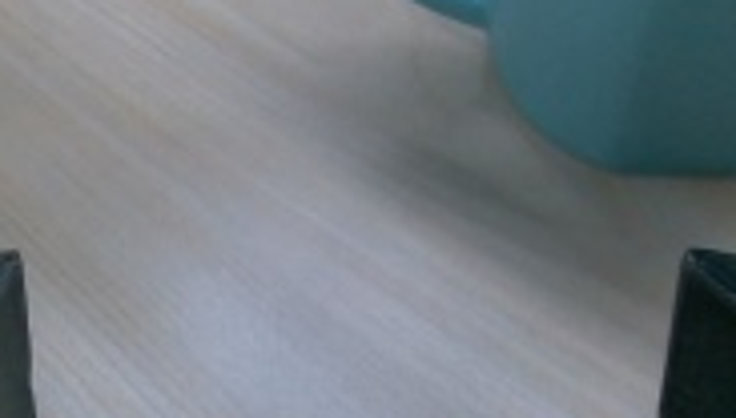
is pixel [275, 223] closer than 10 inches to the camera Yes
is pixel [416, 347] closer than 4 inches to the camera No
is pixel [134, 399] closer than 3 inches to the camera No
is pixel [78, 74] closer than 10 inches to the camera Yes
